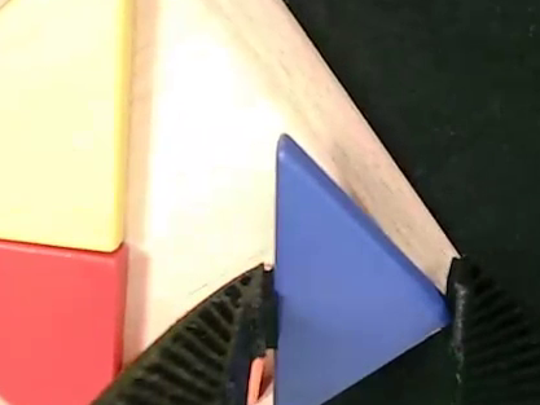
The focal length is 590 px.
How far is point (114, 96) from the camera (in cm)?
12.6
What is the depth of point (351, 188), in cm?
13.8
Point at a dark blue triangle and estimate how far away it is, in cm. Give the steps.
Position in the image: (342, 290)
Edges: (273, 283), (433, 283)
Span in pixels = 433 − 273 = 160 px
Physical span ≈ 3.5 cm
Distance from the camera = focal length × physical span ÷ span in pixels = 590 × 3.5 ÷ 160 = 12.9 cm
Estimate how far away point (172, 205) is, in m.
0.14
